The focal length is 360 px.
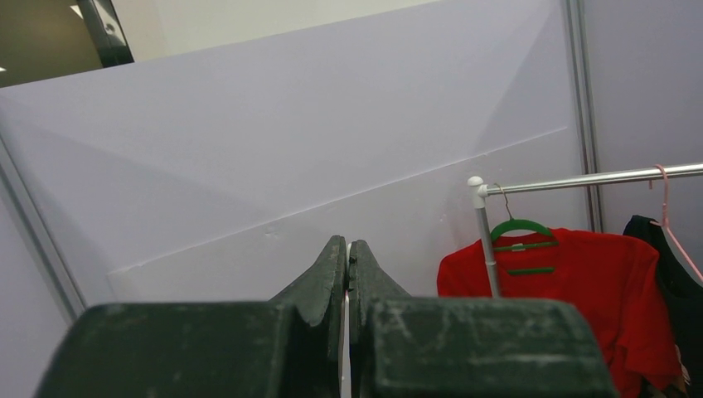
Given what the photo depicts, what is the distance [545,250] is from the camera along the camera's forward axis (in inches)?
27.76

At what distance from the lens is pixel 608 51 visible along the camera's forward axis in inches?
32.60

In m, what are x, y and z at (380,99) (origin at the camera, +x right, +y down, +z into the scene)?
(0.061, -0.216, 0.757)

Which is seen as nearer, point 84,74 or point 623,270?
point 84,74

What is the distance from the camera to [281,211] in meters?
0.73

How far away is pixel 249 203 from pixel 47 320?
392 mm

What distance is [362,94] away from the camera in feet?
2.44

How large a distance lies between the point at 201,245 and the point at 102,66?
0.38 meters

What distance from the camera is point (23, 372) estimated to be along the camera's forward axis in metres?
0.61

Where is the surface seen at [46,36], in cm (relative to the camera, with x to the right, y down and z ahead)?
(-56.4, -30.4, 65.5)

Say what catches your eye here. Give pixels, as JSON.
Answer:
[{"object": "white cable", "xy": [345, 332]}]

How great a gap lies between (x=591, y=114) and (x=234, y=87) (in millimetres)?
865

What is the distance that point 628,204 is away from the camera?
35.41 inches

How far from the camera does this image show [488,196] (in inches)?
29.91

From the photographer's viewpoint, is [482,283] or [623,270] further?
[482,283]

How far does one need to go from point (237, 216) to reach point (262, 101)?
229mm

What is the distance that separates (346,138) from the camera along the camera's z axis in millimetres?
749

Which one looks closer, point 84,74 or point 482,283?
point 84,74
